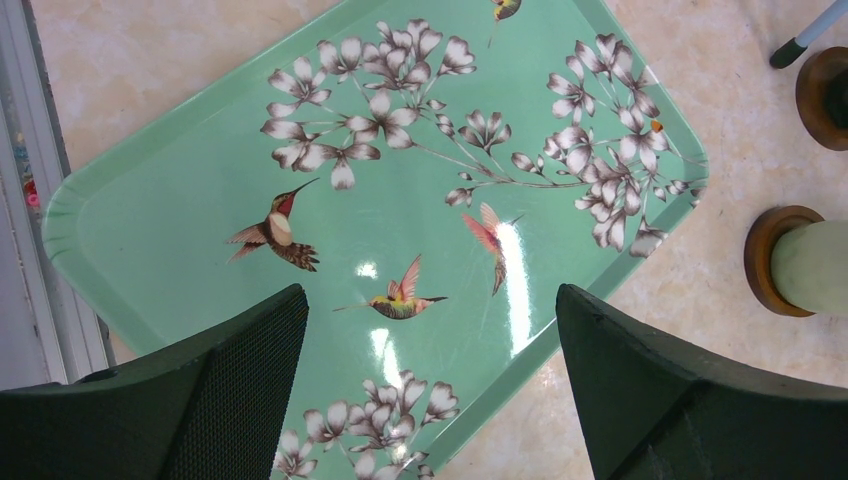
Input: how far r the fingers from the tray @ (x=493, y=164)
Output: Roughly 22.2 centimetres.
